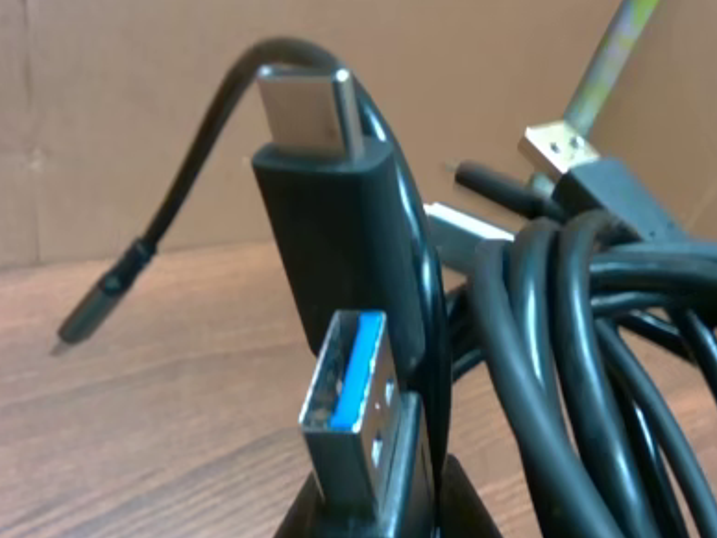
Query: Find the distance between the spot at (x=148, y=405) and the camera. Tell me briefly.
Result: The spot at (x=148, y=405) sits 50.6cm from the camera.
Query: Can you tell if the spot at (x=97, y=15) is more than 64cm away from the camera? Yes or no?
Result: no
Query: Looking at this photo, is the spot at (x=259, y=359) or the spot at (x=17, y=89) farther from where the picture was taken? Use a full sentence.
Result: Comparing the spot at (x=17, y=89) and the spot at (x=259, y=359), the more distant object is the spot at (x=259, y=359).
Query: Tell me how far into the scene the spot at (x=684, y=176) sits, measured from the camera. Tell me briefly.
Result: The depth of the spot at (x=684, y=176) is 78.5cm.
